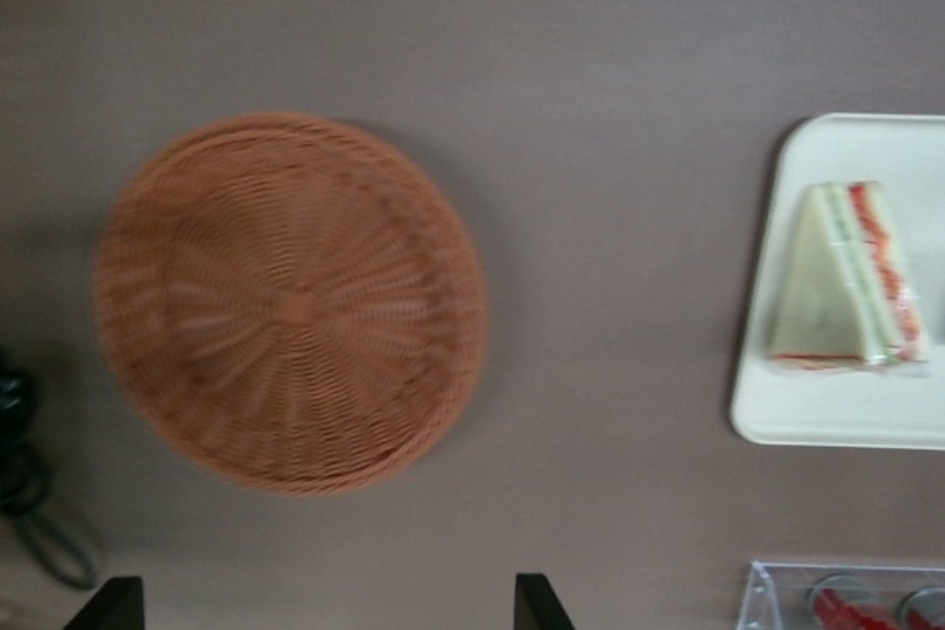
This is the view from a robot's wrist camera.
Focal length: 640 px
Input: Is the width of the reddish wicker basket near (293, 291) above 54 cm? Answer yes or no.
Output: no
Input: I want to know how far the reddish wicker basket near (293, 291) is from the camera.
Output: around 51.0 cm
